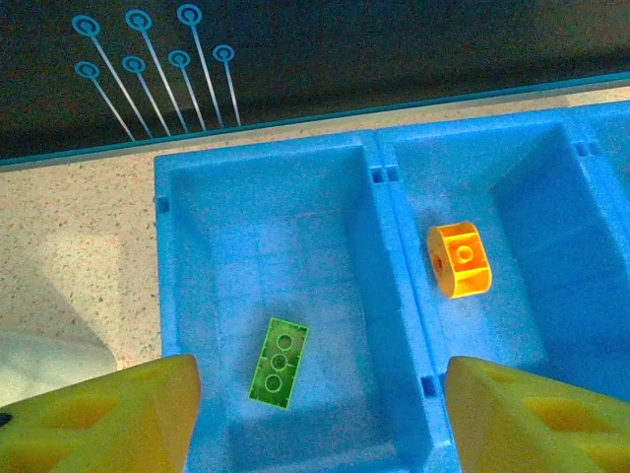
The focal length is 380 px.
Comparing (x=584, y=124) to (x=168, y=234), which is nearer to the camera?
(x=168, y=234)

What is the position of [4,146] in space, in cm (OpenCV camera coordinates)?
(-30.7, -8.8, 37.5)

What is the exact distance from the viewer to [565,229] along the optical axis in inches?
11.44

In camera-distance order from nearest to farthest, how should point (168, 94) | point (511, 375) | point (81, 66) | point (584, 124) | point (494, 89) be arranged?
point (511, 375) < point (584, 124) < point (81, 66) < point (168, 94) < point (494, 89)

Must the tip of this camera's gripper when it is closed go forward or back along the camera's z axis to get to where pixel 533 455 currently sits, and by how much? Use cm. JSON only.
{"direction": "back", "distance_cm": 3.6}

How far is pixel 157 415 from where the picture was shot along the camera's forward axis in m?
0.072

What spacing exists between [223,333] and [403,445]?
0.537ft

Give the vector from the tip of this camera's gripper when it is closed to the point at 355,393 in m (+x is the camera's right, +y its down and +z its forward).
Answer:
(0.032, 0.095, 0.221)

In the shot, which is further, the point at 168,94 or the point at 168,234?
the point at 168,94

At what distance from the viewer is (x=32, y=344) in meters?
0.218

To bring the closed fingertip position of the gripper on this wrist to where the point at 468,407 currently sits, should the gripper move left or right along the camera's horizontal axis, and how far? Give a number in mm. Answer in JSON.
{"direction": "right", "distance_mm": 31}

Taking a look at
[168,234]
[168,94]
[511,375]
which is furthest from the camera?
[168,94]

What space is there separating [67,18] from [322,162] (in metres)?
0.206

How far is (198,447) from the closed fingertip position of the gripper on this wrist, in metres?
0.171

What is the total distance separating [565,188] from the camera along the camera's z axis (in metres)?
0.285

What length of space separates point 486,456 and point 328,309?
0.265 metres

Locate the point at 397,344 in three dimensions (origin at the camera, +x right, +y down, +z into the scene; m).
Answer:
(0.053, 0.070, 0.246)

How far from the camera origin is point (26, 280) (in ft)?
1.096

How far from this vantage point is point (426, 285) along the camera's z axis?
235 millimetres

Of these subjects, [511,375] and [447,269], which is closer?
[511,375]

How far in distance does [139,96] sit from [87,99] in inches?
1.74

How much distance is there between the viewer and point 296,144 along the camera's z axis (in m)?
0.263

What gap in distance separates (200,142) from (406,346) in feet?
0.966

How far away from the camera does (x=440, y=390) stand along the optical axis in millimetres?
215

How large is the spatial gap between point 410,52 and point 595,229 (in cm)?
22.3

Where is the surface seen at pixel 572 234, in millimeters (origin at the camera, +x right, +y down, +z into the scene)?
(193, -1, 285)

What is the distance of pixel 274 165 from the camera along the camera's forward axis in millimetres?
268
